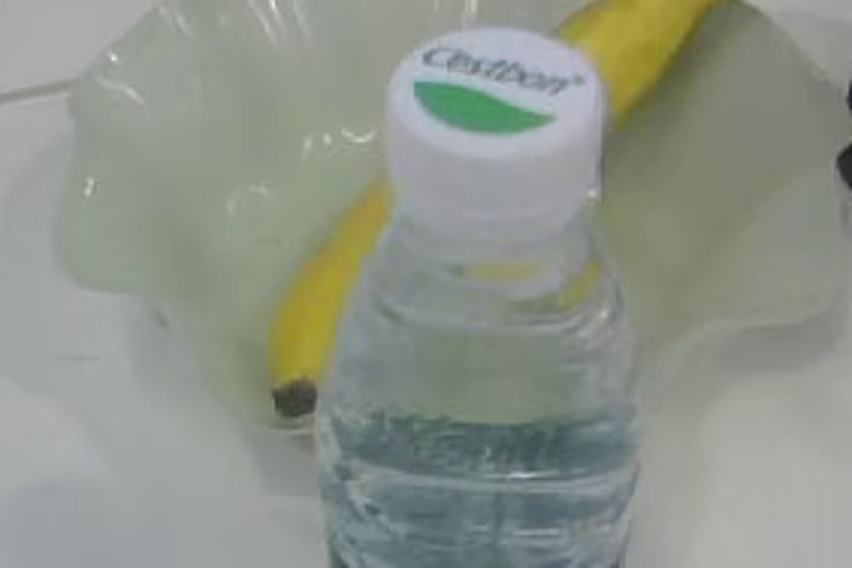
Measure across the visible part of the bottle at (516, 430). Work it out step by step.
Physical span ~ 5.5 cm
Endpoints: (318, 430), (632, 430)
Span in the image = 632 - 318 = 314 px
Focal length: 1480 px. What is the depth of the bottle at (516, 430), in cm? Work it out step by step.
Depth = focal length * physical span / span in the image = 1480 * 5.5 / 314 = 25.9 cm
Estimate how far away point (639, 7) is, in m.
0.431
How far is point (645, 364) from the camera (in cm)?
41.6
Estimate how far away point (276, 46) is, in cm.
46.2
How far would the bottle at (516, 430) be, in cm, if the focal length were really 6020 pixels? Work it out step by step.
Depth = focal length * physical span / span in the image = 6020 * 5.5 / 314 = 105.4 cm
